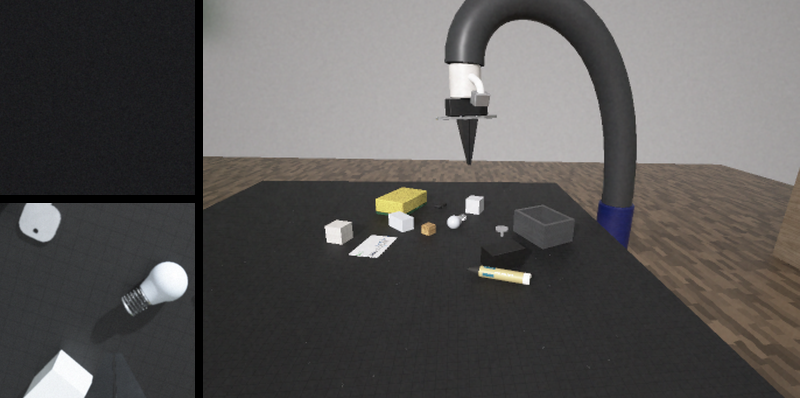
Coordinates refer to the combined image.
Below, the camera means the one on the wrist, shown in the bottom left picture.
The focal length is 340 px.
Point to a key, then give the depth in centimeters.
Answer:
(42,213), 24.9 centimeters

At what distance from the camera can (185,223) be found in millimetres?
246

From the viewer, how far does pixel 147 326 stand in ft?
0.88

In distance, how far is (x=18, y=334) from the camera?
27.8cm

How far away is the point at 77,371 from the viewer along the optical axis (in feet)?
0.89

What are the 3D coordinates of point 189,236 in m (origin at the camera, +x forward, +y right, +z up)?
(0.248, 0.069, 0.048)

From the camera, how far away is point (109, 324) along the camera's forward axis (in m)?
0.27

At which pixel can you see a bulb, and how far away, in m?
(157,287), 0.234 m

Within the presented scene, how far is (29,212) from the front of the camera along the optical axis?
0.25 meters

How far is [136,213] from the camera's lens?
0.25 m

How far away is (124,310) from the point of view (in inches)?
10.49

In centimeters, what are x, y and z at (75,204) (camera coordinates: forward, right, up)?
(24.9, -1.6, 7.0)

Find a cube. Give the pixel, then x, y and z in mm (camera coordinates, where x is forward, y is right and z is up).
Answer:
[58, 389], at (250, -28, -65)
